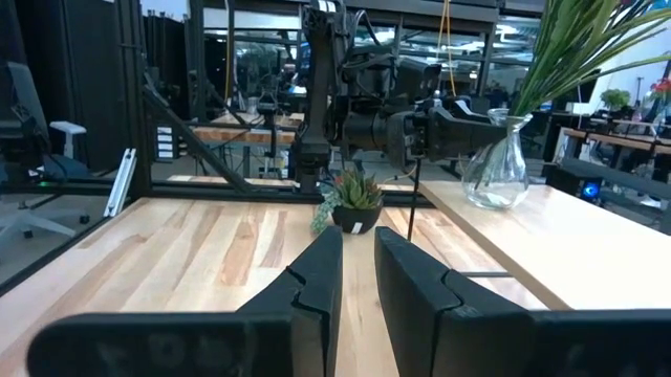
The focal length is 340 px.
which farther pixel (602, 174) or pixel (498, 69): pixel (498, 69)
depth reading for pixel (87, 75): 2.82 m
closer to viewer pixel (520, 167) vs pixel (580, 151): pixel (520, 167)
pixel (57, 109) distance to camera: 2.71 m
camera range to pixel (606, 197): 2.93 m
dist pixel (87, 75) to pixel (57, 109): 0.36 m
